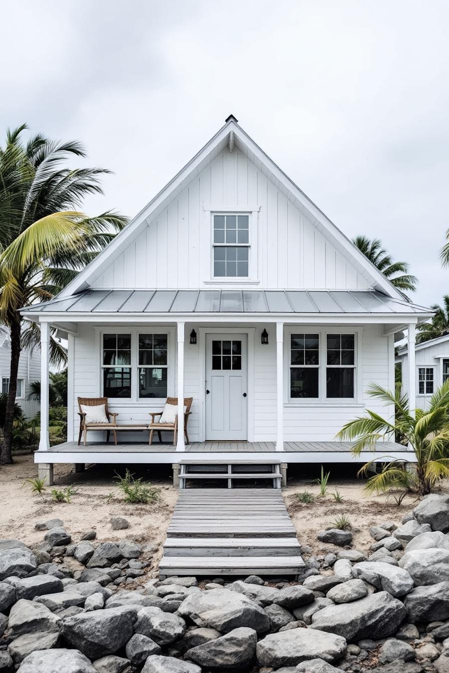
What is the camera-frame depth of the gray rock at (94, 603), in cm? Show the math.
Edges: (84, 601), (104, 601)
Actual size across the view ≈ 19.3 cm
Apparent size = 104 − 84 = 20 px
Focal length ≈ 520 px
Depth = focal length × actual size ÷ apparent size = 520 × 19.3 ÷ 20 = 501.8 cm
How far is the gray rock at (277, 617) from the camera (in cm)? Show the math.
Edges: (270, 604), (284, 626)
Actual size across the view ≈ 24.3 cm
Apparent size = √((284 − 270)² + (626 − 604)²) = 26 px
Depth = focal length × actual size ÷ apparent size = 520 × 24.3 ÷ 26 = 486.0 cm
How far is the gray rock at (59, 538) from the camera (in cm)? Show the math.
Edges: (44, 537), (71, 537)
Actual size across the view ≈ 33.7 cm
Apparent size = 71 − 44 = 27 px
Depth = focal length × actual size ÷ apparent size = 520 × 33.7 ÷ 27 = 649.0 cm
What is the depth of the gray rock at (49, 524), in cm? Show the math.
Edges: (34, 528), (63, 521)
Actual size across the view ≈ 39.3 cm
Apparent size = √((63 − 34)² + (528 − 521)²) = 30 px
Depth = focal length × actual size ÷ apparent size = 520 × 39.3 ÷ 30 = 681.2 cm
